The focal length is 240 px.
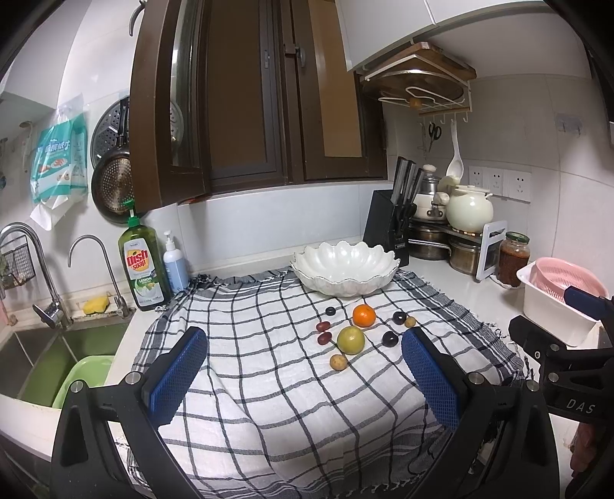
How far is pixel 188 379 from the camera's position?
0.277ft

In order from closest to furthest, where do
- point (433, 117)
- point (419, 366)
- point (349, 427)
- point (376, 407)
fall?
point (419, 366)
point (349, 427)
point (376, 407)
point (433, 117)

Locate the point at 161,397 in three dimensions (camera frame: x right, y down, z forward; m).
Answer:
(-0.051, 0.049, 0.062)

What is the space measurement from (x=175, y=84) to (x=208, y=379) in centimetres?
71.9

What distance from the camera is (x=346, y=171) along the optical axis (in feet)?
2.668

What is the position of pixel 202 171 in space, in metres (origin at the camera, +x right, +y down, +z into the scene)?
(-0.278, -0.245, 0.568)

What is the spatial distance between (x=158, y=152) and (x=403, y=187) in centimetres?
58.7

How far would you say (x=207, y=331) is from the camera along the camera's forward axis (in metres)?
0.456

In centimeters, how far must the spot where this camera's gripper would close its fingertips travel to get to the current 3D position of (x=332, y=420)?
21.7

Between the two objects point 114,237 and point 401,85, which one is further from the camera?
point 114,237

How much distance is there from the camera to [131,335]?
0.430 m

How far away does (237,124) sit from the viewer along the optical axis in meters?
0.706

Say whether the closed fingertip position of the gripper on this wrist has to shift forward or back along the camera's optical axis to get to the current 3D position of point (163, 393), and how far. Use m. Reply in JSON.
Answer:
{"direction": "back", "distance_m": 0.066}

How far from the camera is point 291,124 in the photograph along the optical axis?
69.3 cm

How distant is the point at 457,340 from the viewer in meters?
0.354

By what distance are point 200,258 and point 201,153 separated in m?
0.310

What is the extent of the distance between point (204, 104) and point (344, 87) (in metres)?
0.518

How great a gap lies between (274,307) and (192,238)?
32.6 centimetres

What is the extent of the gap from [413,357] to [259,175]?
0.803 metres

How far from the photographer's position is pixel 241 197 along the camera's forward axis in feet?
2.147

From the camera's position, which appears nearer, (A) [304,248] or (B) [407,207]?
(B) [407,207]

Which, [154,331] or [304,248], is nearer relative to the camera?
[154,331]

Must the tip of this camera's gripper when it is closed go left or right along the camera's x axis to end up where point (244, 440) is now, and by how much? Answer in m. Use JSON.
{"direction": "left", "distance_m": 0.074}

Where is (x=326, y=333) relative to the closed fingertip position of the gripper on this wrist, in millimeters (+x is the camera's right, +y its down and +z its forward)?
(41, 98, 286)

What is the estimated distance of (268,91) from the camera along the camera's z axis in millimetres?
688

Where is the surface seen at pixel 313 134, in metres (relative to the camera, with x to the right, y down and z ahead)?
(0.033, -0.432, 0.726)

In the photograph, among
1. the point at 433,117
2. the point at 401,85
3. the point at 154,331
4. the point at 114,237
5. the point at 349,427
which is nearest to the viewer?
the point at 349,427
